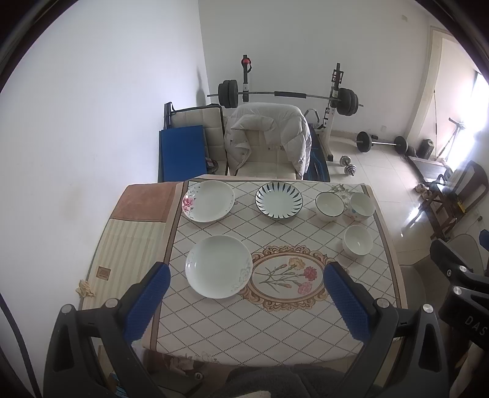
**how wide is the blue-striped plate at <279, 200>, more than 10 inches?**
No.

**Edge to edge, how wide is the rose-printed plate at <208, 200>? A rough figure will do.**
8 inches.

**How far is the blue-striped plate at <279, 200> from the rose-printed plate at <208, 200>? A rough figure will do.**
11 inches.

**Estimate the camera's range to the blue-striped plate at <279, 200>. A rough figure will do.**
29 inches.

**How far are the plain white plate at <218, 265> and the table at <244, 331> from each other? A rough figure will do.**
9 inches.

